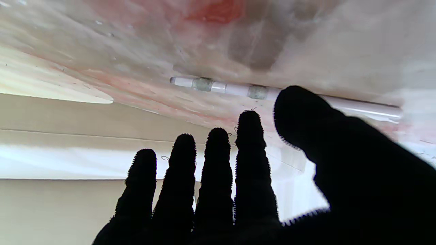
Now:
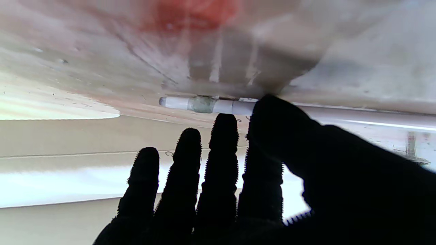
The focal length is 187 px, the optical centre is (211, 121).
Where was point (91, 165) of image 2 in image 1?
[80, 145]
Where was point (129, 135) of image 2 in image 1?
[120, 122]
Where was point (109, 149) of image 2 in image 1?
[99, 133]
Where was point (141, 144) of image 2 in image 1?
[130, 131]
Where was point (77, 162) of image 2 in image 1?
[66, 141]
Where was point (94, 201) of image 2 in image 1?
[79, 181]
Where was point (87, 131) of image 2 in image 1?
[79, 113]
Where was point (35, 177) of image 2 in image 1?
[23, 152]
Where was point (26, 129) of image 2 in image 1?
[19, 104]
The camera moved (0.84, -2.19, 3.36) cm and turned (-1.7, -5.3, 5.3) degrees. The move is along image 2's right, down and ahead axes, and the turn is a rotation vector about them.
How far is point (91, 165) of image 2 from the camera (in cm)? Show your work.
Match in image 1: (80, 145)
Lens distortion: small
Corrected for the turn = (80, 145) rotated by (1.7, 5.3, -5.3) degrees = (107, 149)
Parallax in x = 107 - 91 = 16 px
Pixels from centre = 107 - 211 = -104 px
Depth = (focal length × move right - pixels from centre × move ahead) / parallax = (187 × 0.84 - (-104) × 3.36) / 16 = (157.08 - (-349.44)) / 16 = 506.52 / 16 = 31.7 cm
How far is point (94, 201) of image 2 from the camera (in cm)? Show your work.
Match in image 1: (79, 181)
Lens distortion: small
Corrected for the turn = (79, 181) rotated by (1.7, 5.3, -5.3) degrees = (110, 182)
Parallax in y = 182 - 201 = -19 px
Pixels from centre = 182 - 121 = 61 px
Depth = (focal length × move down - pixels from centre × move ahead) / parallax = (187 × (-2.19) - 61 × 3.36) / (-19) = (-409.53 - 204.96) / (-19) = -614.49 / (-19) = 32.3 cm
